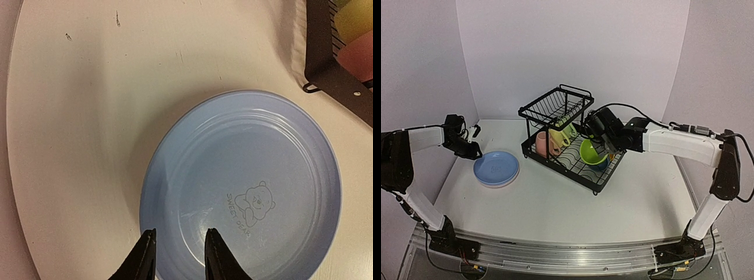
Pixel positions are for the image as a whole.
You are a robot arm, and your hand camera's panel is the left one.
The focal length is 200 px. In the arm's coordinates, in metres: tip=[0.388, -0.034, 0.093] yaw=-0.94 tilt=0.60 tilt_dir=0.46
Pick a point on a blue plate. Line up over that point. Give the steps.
Blue plate: pixel (245, 187)
Spot straight below the gripper: (172, 214)
Error right in the image: about 0.064 m
Error up in the image: about 0.019 m
Image right, in the arm's axes = (cos(yaw), sin(yaw)) = (cos(-0.94), sin(-0.94)) = (0.590, -0.808)
Image up, in the arm's axes = (-sin(yaw), cos(yaw)) = (0.808, 0.590)
Move = error right * image right + error up * image up = 0.064 * (0.590, -0.808) + 0.019 * (0.808, 0.590) = (0.053, -0.041) m
Goal = tip + move = (0.388, -0.034) + (0.053, -0.041) = (0.441, -0.075) m
Length of the move = sqrt(0.053^2 + (-0.041)^2) = 0.067 m
Lined up before the move (within 0.02 m)? 0.067 >= 0.02, so no
